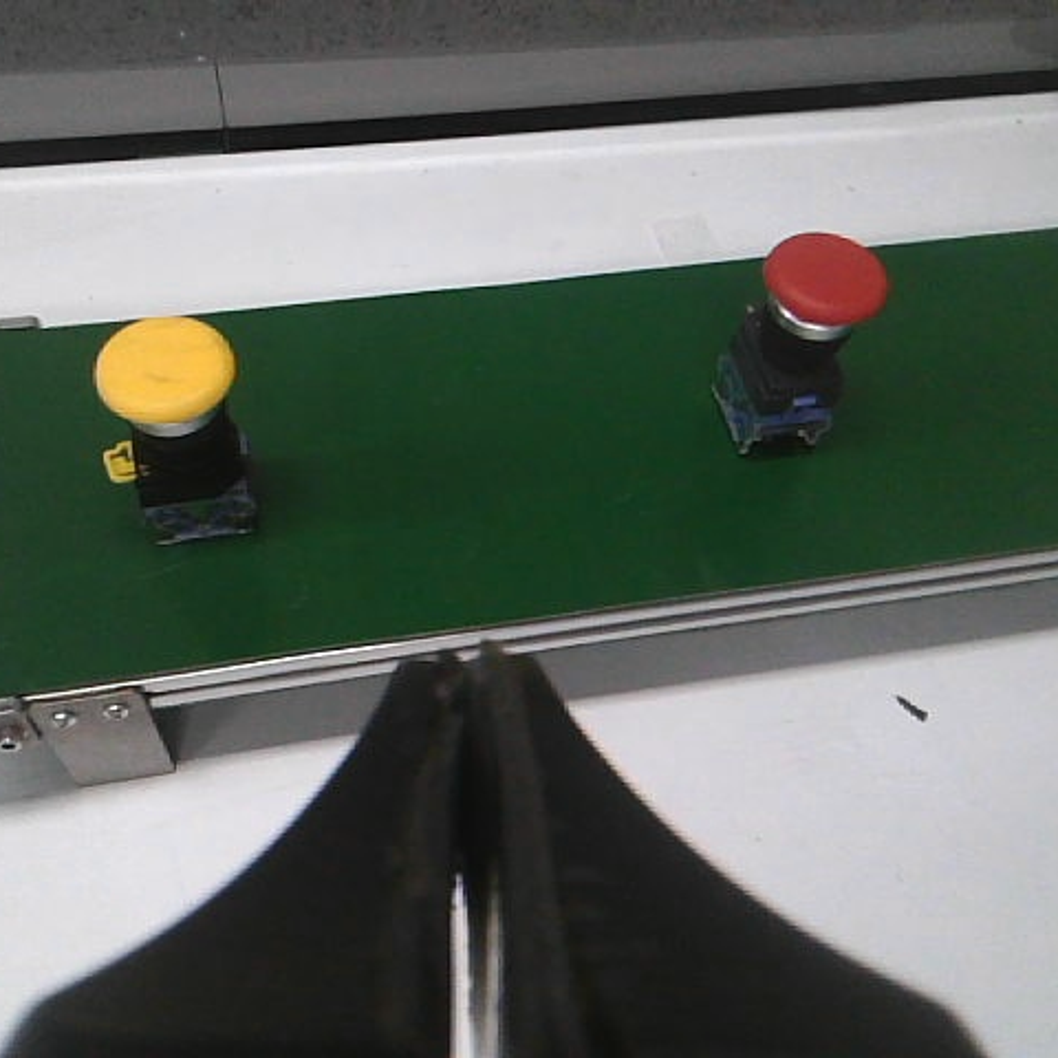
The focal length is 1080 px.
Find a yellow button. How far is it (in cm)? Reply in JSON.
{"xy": [166, 369], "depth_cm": 30.6}
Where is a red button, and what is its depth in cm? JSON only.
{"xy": [827, 281], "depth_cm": 34.0}
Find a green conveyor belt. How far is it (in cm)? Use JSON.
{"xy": [503, 452], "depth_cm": 38.6}
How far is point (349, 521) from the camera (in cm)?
36.6
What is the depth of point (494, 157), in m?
0.586
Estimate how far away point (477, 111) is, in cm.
58.8
